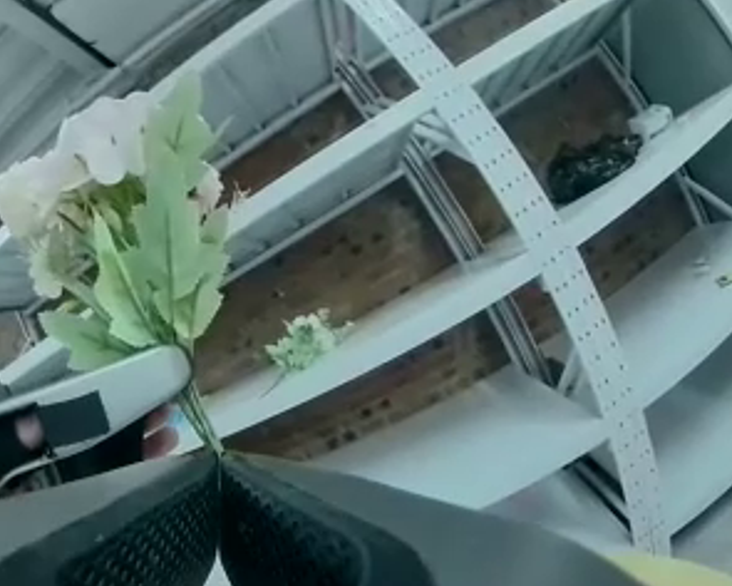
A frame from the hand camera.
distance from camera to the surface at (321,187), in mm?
983 mm
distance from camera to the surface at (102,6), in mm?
974 mm
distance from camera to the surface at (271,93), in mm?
1209 mm
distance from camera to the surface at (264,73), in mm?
1063 mm
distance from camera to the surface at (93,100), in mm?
1295 mm
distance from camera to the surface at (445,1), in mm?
1319 mm
